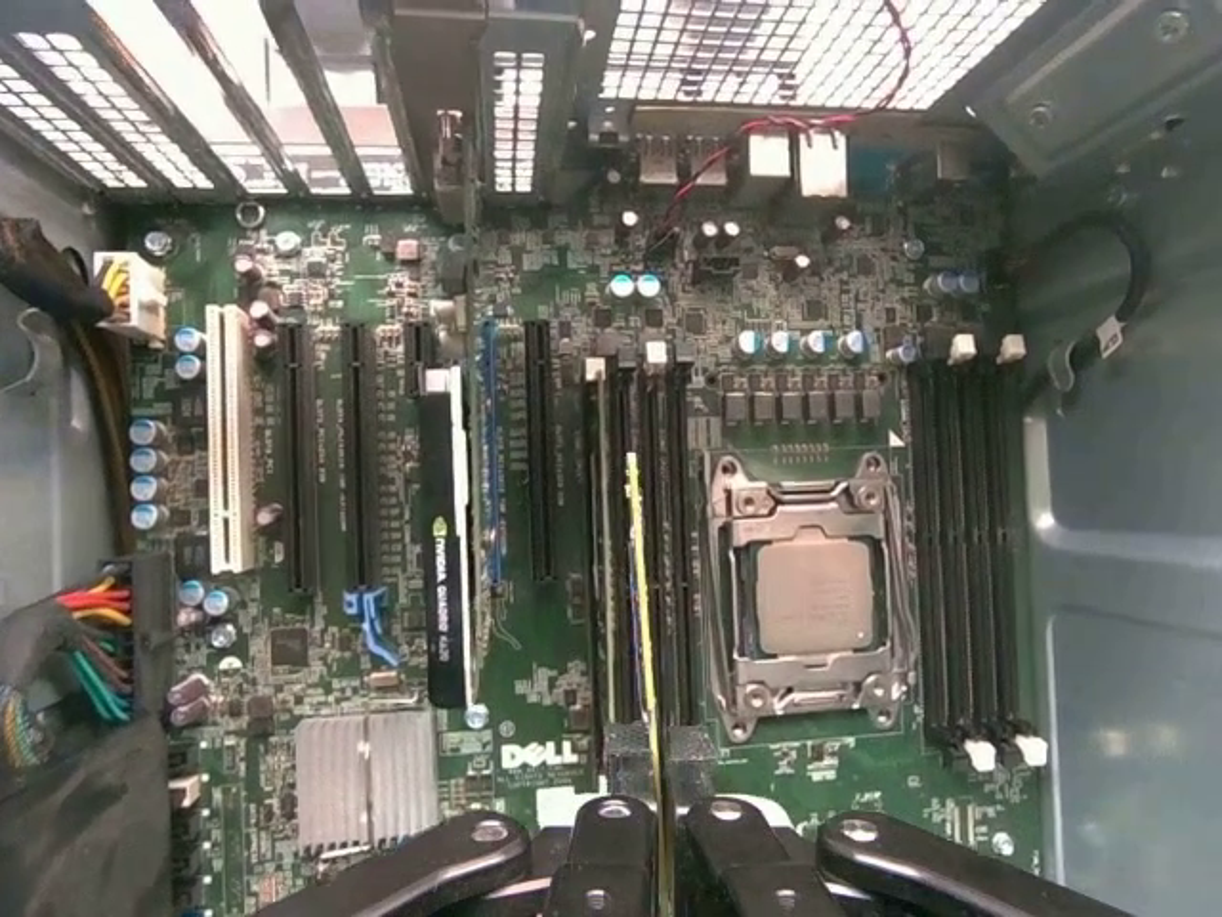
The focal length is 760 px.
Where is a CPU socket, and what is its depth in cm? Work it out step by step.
Pixel: (812, 598)
Endpoints: (809, 482), (809, 713)
Size in the image = 713 - 482 = 231 px
Actual size: about 8.4 cm
Depth = focal length * actual size / size in the image = 760 * 8.4 / 231 = 27.6 cm
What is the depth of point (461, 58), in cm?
17.4
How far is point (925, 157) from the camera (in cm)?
27.1
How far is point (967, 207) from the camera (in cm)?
29.4
